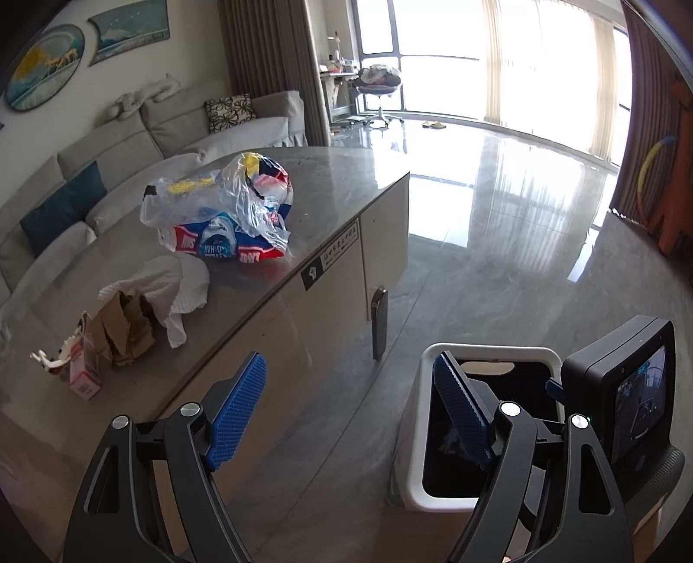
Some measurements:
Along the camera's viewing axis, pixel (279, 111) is 1653 millimetres out.
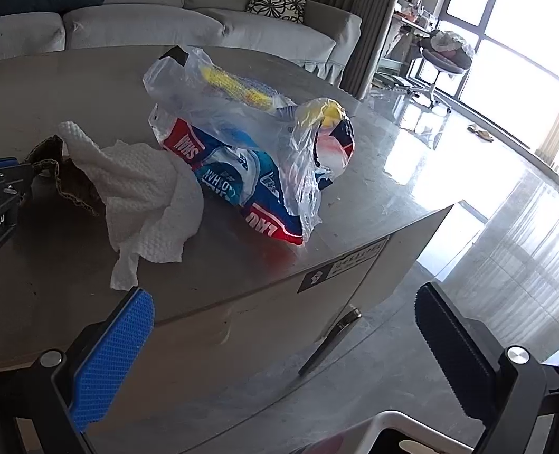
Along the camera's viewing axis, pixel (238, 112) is 219 millimetres out.
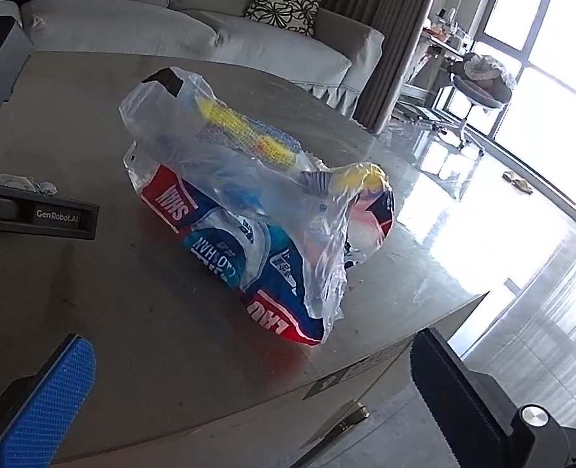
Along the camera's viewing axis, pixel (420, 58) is 3220 millimetres out.
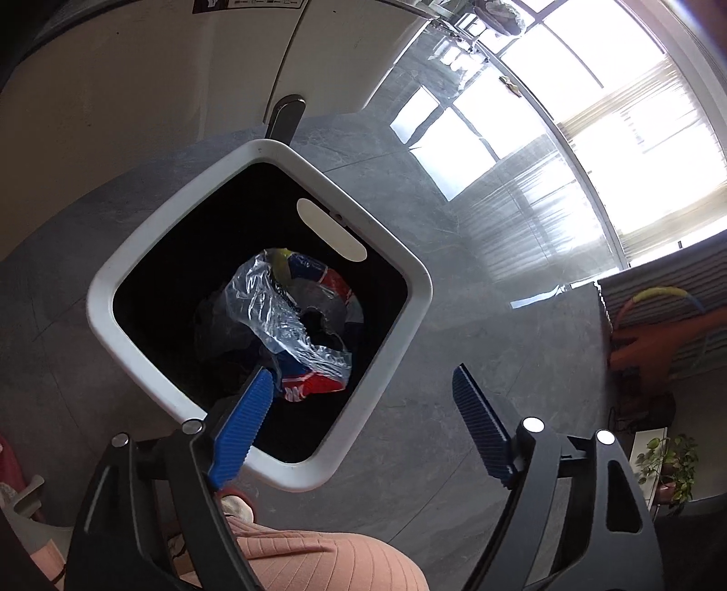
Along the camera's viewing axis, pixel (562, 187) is 1575 millimetres out.
